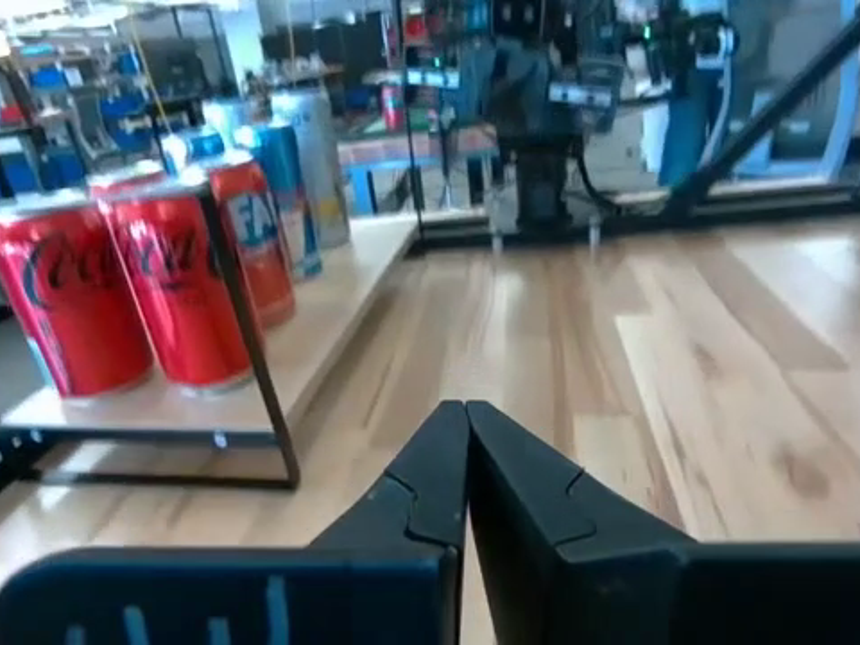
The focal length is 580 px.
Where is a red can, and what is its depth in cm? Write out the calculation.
Position in the image: (54, 257)
Edges: (34, 201), (102, 393)
Size in pixels = sqrt((102 - 34)^2 + (393 - 201)^2) = 204 px
Physical size ≈ 12.1 cm
Depth = focal length * physical size / size in pixels = 580 * 12.1 / 204 = 34.4 cm
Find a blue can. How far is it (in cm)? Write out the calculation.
Position in the image: (269, 140)
Edges: (259, 123), (321, 268)
Size in pixels = sqrt((321 - 259)^2 + (268 - 123)^2) = 158 px
Physical size ≈ 13.7 cm
Depth = focal length * physical size / size in pixels = 580 * 13.7 / 158 = 50.3 cm
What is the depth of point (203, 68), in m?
4.066
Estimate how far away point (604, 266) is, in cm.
58.6
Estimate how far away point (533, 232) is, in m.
0.670
